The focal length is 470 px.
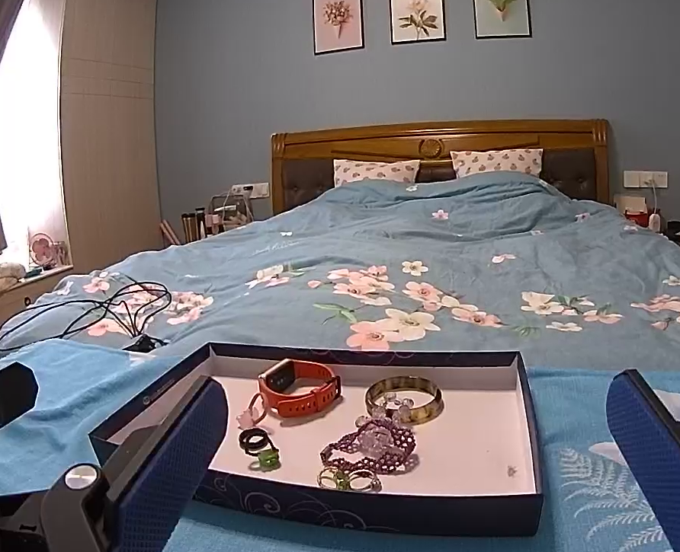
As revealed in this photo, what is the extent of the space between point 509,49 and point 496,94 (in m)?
0.26

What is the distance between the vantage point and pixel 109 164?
2566 mm

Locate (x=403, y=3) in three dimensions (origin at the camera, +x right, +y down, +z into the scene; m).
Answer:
(0.298, -1.465, 2.200)

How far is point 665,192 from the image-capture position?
6.509 ft

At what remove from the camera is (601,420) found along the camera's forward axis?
0.30 m

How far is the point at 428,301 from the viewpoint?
84.3cm

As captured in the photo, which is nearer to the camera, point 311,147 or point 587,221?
point 587,221

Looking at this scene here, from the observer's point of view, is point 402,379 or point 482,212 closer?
point 402,379

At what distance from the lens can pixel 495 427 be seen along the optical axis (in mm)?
322

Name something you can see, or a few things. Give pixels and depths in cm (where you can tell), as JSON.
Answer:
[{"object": "shallow dark-blue tray", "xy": [380, 515], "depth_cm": 23.0}, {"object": "orange watch", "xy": [298, 387]}, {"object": "small pink charm", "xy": [246, 416], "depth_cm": 35.9}, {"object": "green-stone ring", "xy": [264, 457]}, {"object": "brown-green bangle", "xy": [403, 396]}]

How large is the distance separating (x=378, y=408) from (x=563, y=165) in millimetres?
2070

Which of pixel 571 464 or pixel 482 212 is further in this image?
pixel 482 212

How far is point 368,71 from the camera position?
2363 millimetres

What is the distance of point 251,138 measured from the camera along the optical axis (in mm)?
2691

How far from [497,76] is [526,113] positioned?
0.810ft

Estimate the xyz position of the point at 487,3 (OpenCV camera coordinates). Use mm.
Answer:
(727, -1427, 2056)

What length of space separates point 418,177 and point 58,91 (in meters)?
2.05

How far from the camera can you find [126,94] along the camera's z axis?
2608 mm
